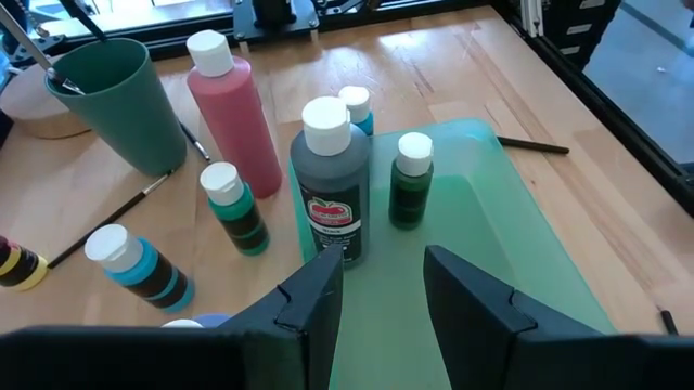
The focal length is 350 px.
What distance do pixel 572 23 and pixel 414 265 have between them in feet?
1.92

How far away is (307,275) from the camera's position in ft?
0.27

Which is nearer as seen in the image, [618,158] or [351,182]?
[351,182]

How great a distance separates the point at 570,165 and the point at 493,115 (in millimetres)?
103

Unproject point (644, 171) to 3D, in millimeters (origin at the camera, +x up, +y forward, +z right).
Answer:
(28, 364, 309)

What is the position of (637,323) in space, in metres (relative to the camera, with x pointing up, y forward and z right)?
(-0.100, 0.277, 0.229)

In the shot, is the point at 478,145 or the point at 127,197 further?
the point at 127,197

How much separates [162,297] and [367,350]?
0.17 metres

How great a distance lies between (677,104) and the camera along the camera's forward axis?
1.62m

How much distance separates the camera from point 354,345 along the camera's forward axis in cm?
27.8

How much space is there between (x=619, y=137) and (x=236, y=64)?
41.6 cm

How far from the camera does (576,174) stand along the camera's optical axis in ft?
1.20

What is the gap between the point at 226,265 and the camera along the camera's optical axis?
324 millimetres

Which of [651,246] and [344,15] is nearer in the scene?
[651,246]

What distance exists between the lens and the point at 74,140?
43.0 cm

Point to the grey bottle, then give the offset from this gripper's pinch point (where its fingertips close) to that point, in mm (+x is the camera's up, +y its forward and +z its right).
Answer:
(329, 179), offset (31, 98, -23)

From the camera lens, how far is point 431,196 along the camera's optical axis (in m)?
0.36

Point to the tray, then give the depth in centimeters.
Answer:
[521,249], 31.8 centimeters

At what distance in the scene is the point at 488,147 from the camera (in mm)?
330
